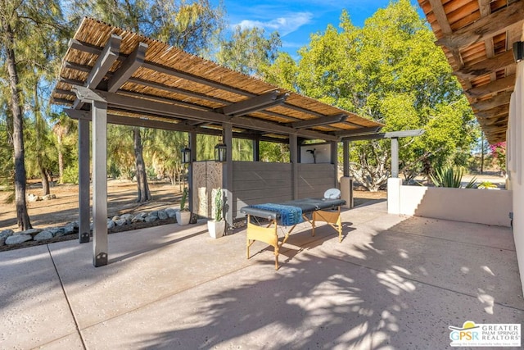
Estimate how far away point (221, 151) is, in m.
5.36
